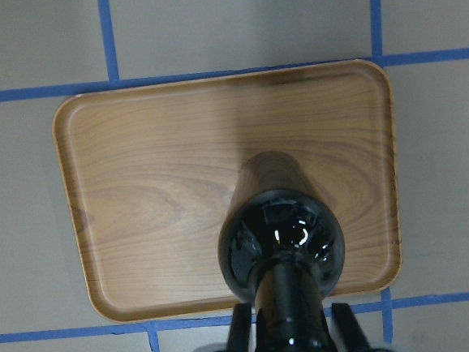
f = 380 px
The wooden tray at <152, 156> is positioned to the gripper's left.
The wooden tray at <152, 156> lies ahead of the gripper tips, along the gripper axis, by 0.202 m.
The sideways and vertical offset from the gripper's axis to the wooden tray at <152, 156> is 0.116 m to the left and 0.070 m up.
